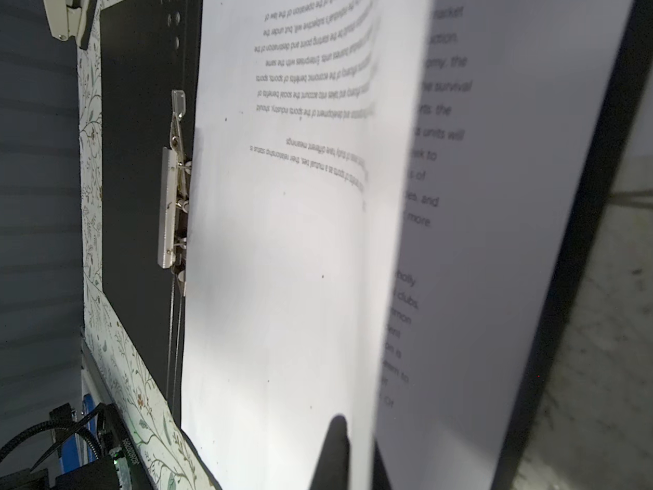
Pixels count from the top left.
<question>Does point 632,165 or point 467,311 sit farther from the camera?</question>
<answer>point 467,311</answer>
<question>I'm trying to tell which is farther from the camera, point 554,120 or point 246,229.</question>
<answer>point 246,229</answer>
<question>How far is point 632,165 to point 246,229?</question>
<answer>16.0 centimeters</answer>
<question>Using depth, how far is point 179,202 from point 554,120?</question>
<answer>20.7 centimeters</answer>
